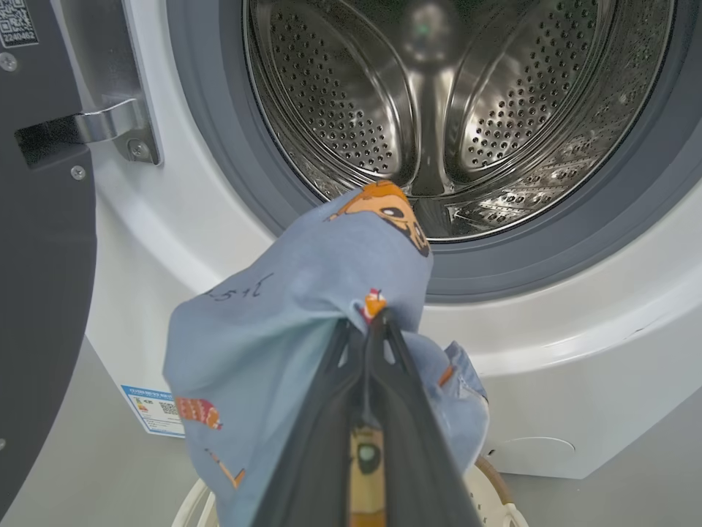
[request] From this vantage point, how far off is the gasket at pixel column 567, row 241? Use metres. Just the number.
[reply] 0.260
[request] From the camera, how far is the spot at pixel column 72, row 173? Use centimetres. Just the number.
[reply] 19.3
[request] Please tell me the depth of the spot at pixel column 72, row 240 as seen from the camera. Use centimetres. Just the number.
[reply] 20.2
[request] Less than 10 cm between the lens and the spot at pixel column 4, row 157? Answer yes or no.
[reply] No.
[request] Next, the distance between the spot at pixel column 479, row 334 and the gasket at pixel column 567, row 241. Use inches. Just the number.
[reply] 4.3
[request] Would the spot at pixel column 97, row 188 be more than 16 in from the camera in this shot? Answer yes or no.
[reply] No.
